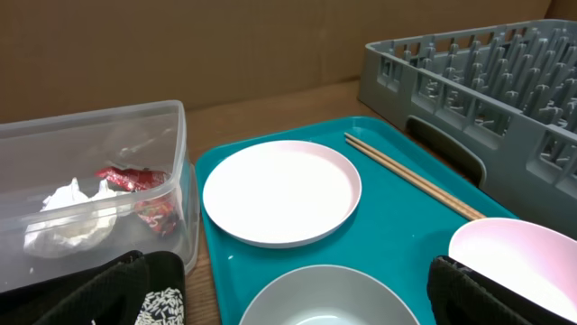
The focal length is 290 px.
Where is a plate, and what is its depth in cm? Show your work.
Pixel: (281, 197)
Opposite edges: (203, 194), (360, 194)
Span in pixels = 360 - 203 = 157 px
Actual span ≈ 18.2 cm
Depth = focal length × actual span / span in pixels = 290 × 18.2 / 157 = 33.6 cm
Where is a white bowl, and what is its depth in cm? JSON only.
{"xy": [323, 294], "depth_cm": 23.0}
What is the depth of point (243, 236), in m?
0.29
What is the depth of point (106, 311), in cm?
7.7
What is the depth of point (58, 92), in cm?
49.9
